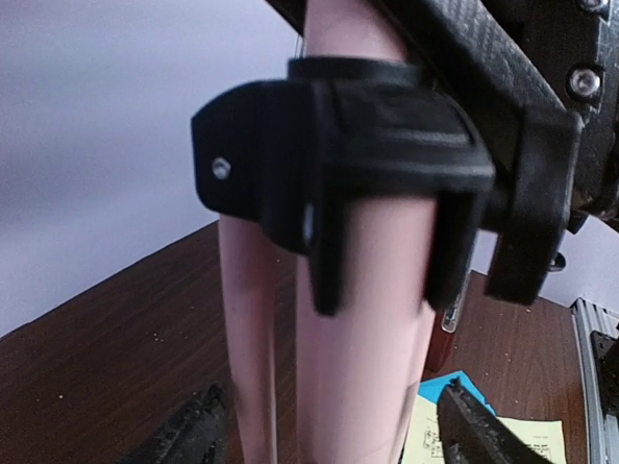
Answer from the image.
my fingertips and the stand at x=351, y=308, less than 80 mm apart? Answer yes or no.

yes

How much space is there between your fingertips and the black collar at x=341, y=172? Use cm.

7.7

